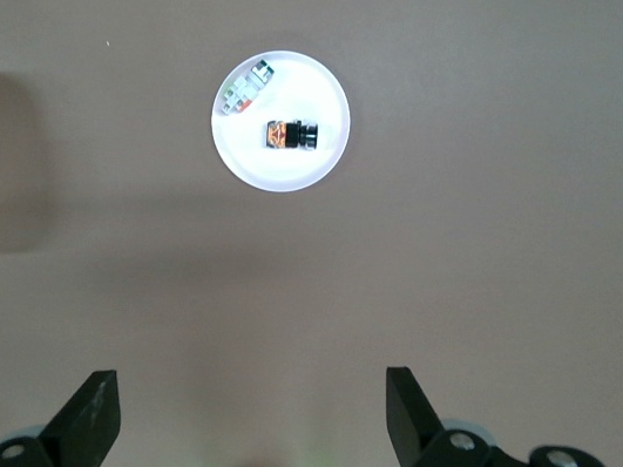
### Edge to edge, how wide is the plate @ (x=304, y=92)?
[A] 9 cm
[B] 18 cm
B

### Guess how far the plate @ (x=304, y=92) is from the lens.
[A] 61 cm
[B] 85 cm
A

